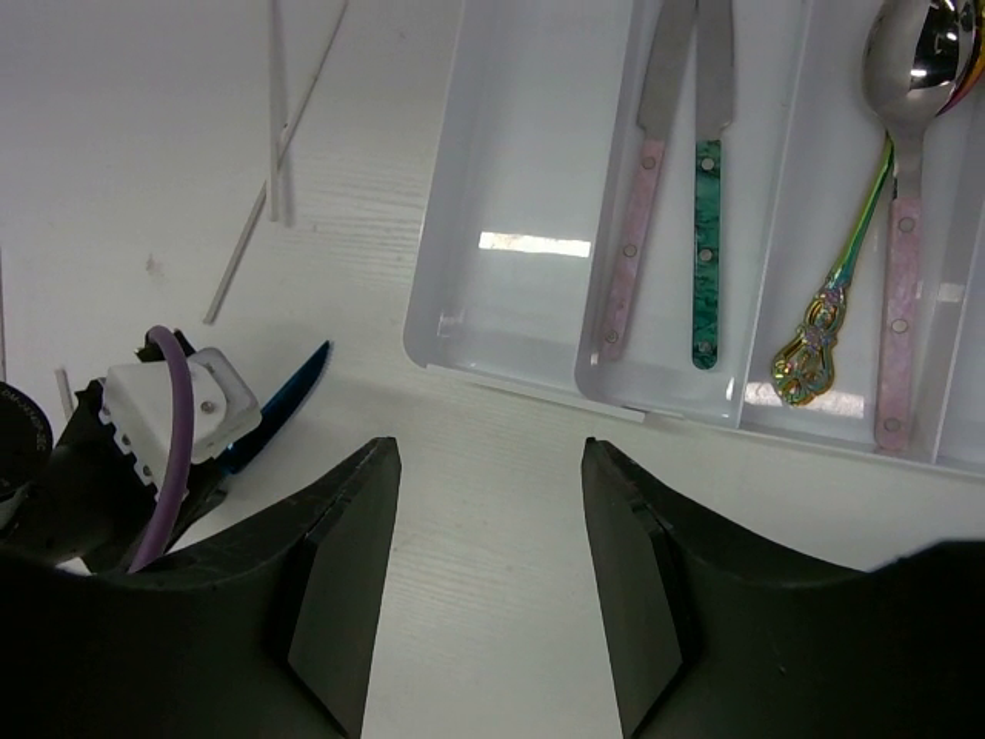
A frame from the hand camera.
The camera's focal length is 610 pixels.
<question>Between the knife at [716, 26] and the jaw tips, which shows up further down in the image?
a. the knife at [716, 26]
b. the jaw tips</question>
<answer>b</answer>
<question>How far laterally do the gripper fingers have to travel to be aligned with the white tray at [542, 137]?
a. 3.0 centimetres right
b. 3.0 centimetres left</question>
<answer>a</answer>
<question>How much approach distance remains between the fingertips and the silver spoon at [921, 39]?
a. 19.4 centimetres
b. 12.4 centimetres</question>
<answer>a</answer>
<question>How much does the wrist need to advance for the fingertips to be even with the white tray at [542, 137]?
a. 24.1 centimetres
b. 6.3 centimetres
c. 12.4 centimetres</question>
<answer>a</answer>
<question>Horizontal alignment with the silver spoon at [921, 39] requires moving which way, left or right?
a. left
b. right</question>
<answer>b</answer>
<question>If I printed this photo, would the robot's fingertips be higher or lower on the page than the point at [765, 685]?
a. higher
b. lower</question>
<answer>a</answer>
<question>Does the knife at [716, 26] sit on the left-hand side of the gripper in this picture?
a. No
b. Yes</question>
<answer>a</answer>
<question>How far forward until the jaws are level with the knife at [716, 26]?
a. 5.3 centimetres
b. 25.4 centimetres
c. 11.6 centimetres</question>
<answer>b</answer>
